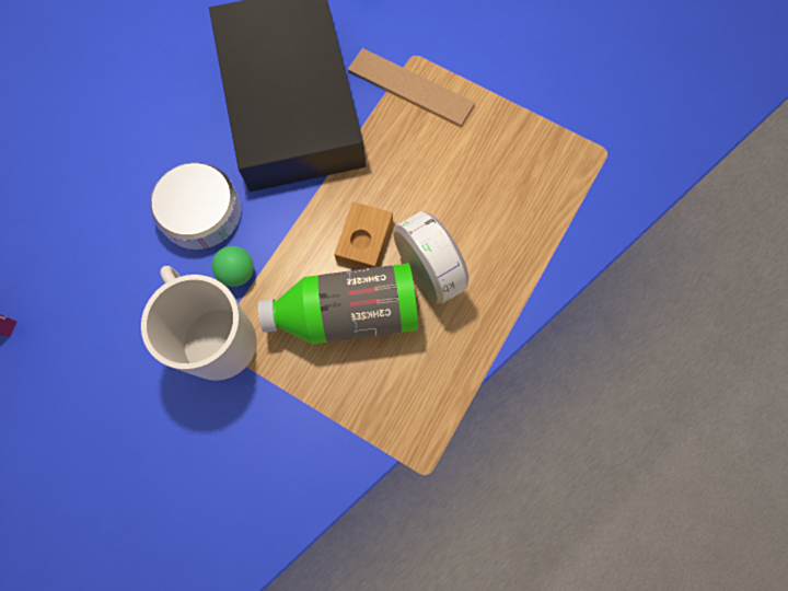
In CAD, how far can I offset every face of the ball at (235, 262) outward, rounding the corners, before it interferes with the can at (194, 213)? About 0.017 m
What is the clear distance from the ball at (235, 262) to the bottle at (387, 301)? About 0.032 m
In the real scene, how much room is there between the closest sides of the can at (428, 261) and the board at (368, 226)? About 0.015 m
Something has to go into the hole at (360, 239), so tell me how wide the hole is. About 0.021 m
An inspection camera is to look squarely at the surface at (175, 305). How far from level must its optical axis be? About 3 degrees
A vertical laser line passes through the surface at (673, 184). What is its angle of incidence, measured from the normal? About 0 degrees
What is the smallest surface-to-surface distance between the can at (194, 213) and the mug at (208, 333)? About 0.038 m
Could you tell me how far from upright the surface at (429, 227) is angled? About 70 degrees
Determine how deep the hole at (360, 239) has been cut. About 0.010 m
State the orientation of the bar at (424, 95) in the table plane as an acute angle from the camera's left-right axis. About 30 degrees
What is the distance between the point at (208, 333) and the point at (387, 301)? About 0.186 m
